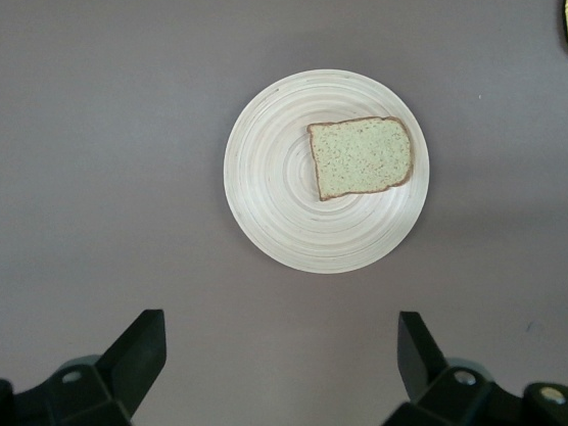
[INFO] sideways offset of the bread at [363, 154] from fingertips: right: 0.092m
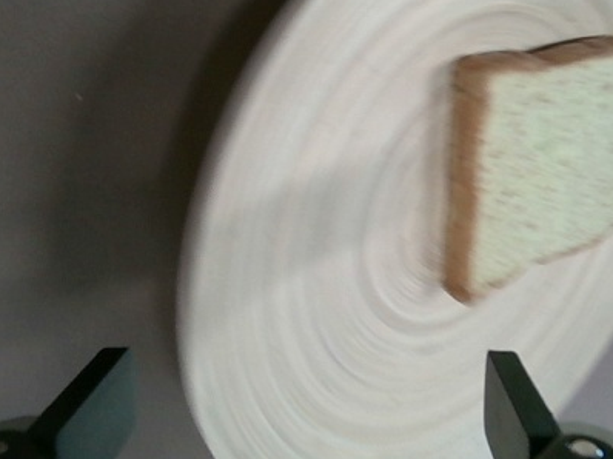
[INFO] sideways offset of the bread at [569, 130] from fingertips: right: 0.113m
